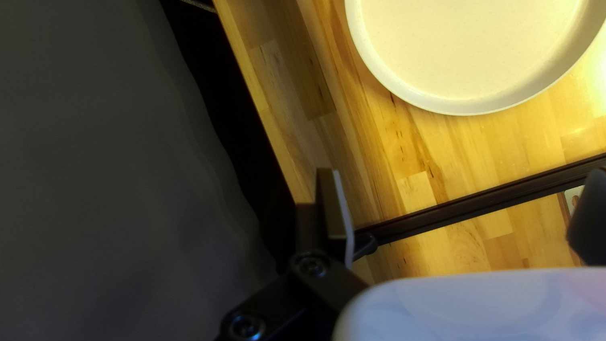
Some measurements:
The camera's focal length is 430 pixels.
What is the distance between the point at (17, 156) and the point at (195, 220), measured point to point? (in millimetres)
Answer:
221 millimetres
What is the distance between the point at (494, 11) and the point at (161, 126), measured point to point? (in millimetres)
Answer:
389 millimetres
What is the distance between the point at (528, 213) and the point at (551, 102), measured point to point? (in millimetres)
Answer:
123 millimetres
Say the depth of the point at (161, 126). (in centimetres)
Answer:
52.9 centimetres
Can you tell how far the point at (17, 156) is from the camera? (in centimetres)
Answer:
34.8 centimetres
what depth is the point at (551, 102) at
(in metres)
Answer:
0.462 metres
